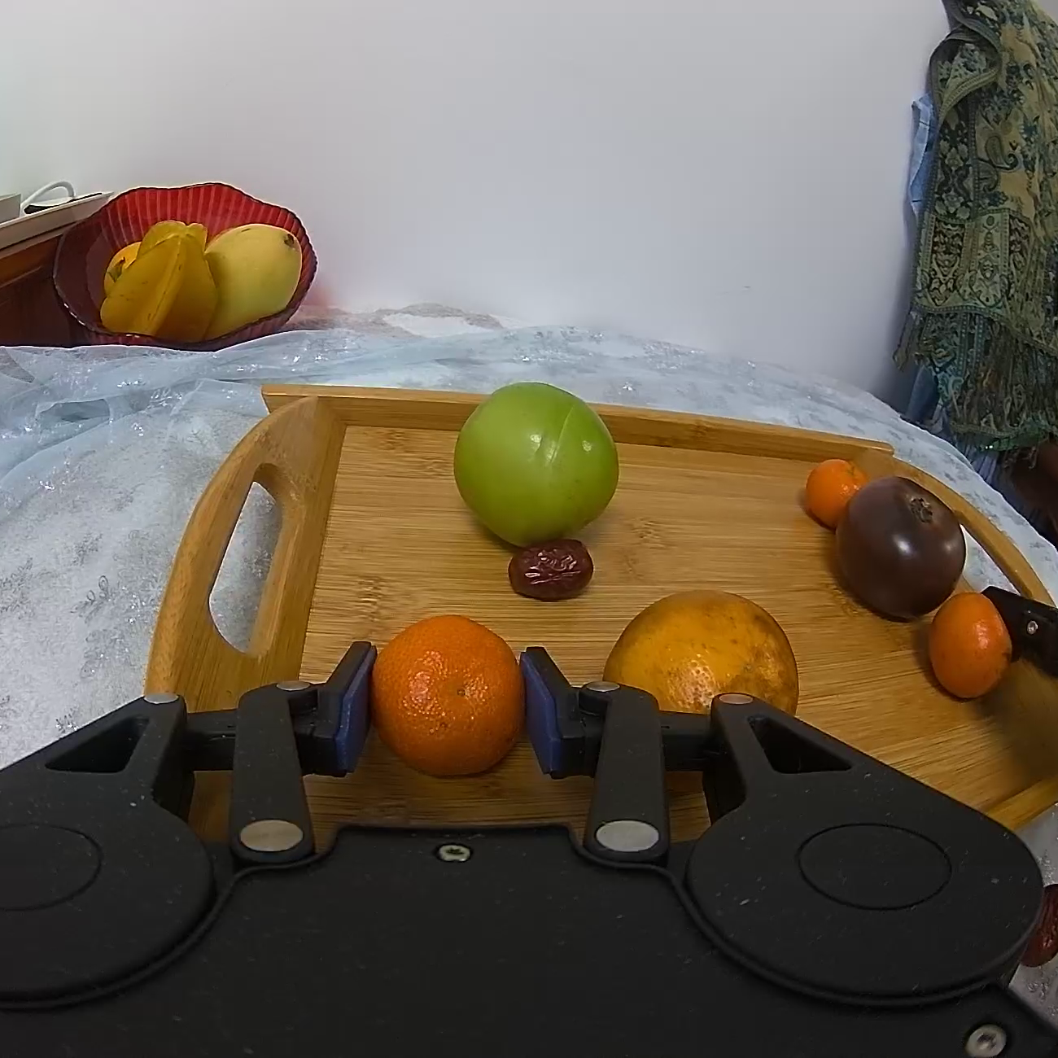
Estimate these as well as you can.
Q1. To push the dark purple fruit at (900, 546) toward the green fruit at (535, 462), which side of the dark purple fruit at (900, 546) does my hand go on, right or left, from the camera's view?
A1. right

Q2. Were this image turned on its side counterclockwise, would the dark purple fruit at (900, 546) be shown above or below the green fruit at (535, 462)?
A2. above

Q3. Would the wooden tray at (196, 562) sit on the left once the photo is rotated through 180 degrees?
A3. no

